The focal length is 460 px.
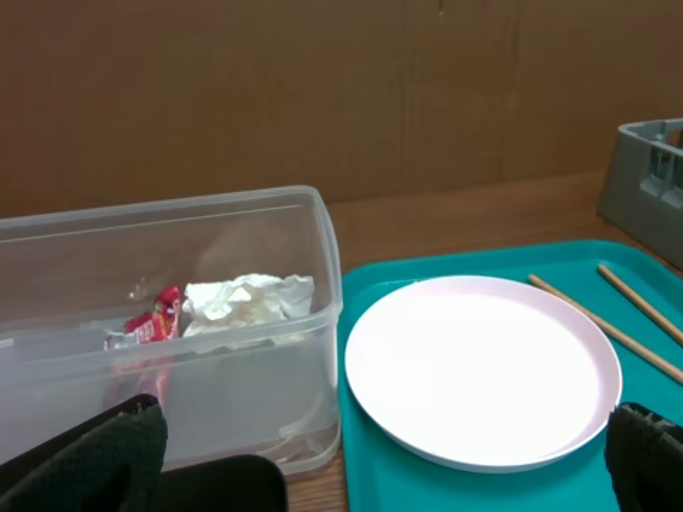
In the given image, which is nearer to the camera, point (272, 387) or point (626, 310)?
point (272, 387)

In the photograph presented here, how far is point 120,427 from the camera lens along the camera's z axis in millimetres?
84

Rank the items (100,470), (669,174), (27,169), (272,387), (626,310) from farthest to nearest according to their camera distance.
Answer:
(27,169) → (669,174) → (626,310) → (272,387) → (100,470)

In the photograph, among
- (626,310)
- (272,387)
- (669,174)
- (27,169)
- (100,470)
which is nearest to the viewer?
(100,470)

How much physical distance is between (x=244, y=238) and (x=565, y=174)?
1.614 ft

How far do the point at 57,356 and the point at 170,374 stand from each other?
0.674ft

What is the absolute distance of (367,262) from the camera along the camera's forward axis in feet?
1.583

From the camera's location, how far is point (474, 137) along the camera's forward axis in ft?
1.986

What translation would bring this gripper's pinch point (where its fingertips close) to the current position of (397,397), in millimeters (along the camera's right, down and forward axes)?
(30, 62, 216)

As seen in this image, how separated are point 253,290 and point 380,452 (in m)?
0.145

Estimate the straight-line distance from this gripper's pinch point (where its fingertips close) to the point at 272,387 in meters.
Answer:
0.175

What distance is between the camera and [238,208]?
385 mm

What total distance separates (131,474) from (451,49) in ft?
1.869

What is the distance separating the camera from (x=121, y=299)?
41.9 cm

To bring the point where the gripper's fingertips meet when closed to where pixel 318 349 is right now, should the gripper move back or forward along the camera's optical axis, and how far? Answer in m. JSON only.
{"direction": "forward", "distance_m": 0.149}

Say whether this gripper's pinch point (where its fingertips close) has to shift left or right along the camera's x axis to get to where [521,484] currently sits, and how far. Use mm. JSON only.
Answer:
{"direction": "right", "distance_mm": 93}

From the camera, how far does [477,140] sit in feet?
1.992

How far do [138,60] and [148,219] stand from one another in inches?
9.22

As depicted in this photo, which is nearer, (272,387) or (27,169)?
(272,387)

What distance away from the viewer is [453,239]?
0.511m

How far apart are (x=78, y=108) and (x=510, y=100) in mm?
512

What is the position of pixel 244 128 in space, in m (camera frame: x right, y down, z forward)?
(-0.115, -0.152, 0.566)

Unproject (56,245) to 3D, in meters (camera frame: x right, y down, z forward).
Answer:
(-0.223, -0.008, 0.386)

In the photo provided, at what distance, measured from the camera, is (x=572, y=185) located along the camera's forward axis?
2.015ft

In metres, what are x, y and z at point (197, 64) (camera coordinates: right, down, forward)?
(-0.158, -0.211, 0.526)

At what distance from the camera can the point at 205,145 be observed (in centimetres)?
57.3

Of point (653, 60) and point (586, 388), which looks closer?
point (586, 388)
